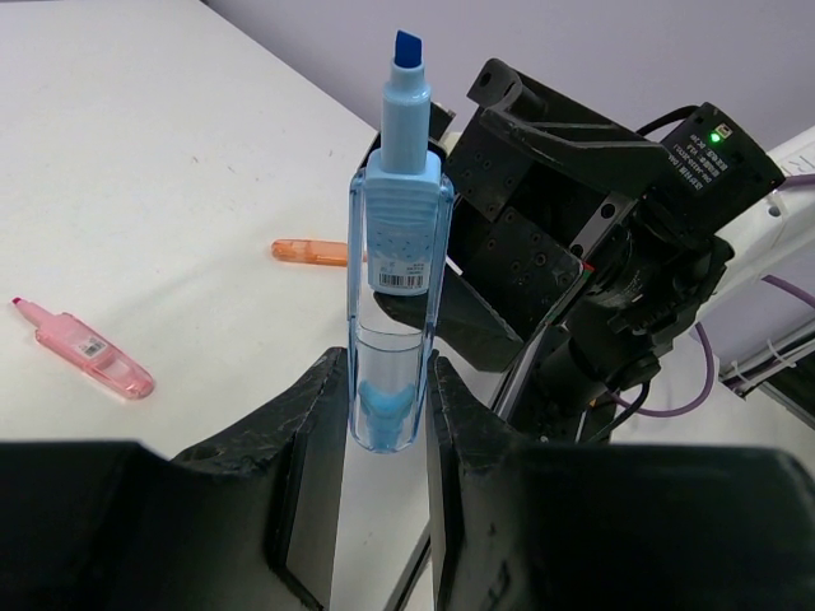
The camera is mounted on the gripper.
Along its longest axis, the pink marker @ (66, 336) measures 0.114 metres.
The pink marker @ (66, 336) has a width of 0.025 metres.
Width-wise, the blue marker @ (400, 194) comes in at 0.025 metres.
Judging from the image, the blue marker @ (400, 194) is about 0.111 metres long.
